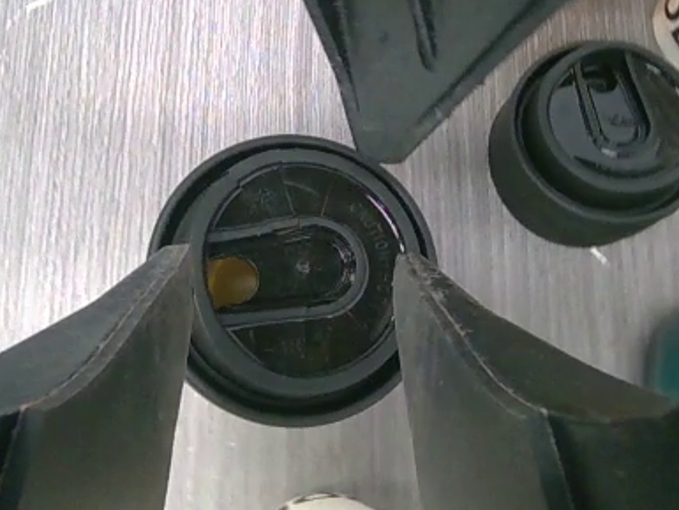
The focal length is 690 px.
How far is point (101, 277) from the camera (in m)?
0.313
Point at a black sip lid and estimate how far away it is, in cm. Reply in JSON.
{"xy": [600, 143], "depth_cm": 29.0}
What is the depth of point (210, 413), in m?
0.304
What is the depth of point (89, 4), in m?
0.341
